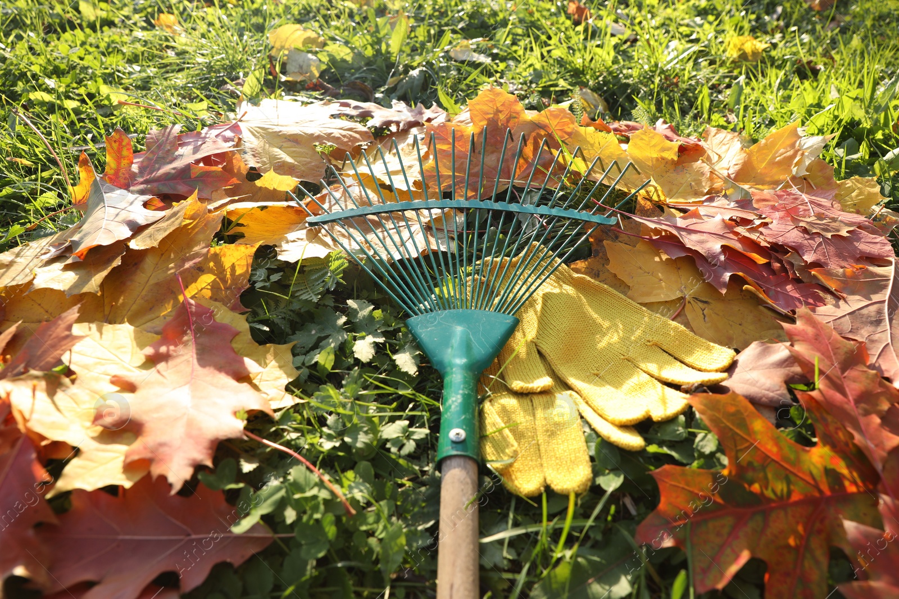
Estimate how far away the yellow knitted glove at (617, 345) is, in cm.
73.4
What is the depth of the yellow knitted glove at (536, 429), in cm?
67.1
